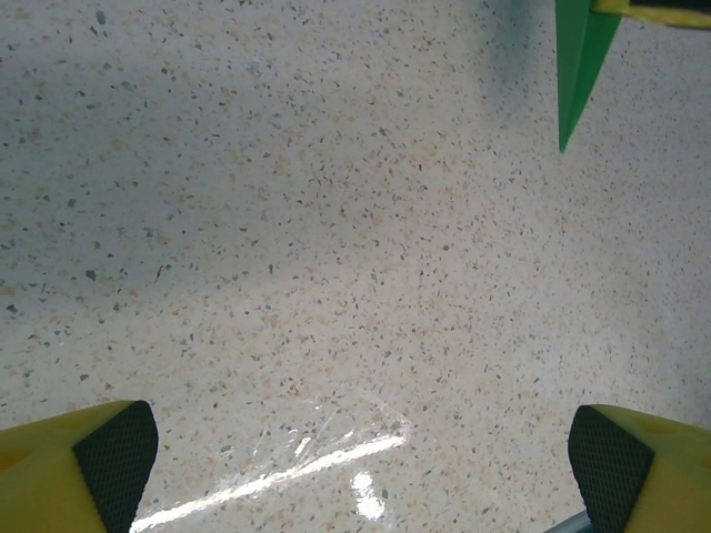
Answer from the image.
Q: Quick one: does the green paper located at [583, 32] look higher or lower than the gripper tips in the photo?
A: higher
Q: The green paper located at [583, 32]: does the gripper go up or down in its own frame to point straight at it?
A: up
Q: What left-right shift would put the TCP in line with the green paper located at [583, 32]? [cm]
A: 11.1 cm right
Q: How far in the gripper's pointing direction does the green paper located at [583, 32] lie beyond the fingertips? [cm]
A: 18.2 cm
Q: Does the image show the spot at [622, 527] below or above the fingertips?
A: below
